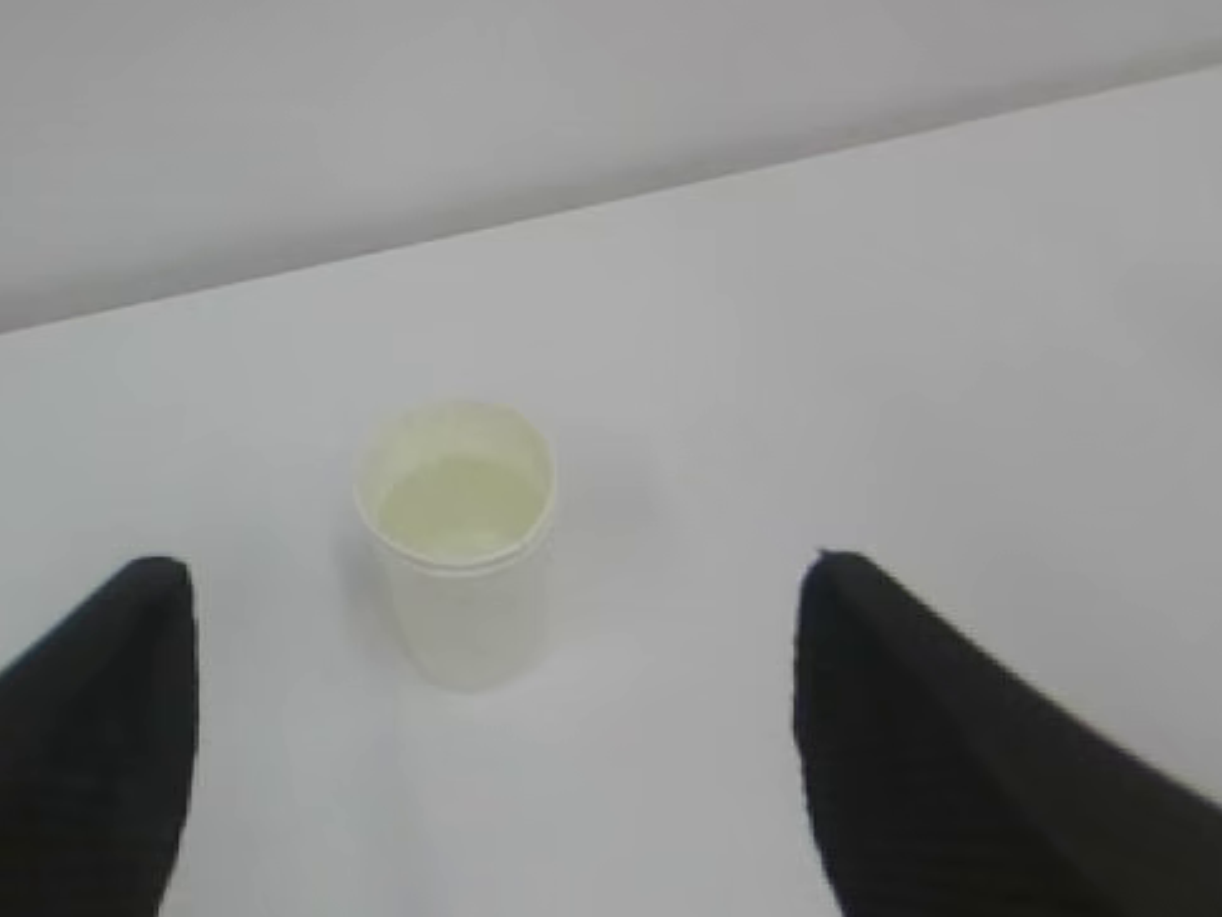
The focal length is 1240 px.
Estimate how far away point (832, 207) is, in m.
0.637
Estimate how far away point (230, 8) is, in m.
0.551
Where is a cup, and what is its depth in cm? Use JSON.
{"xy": [459, 474], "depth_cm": 45.0}
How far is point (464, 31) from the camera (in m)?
0.589
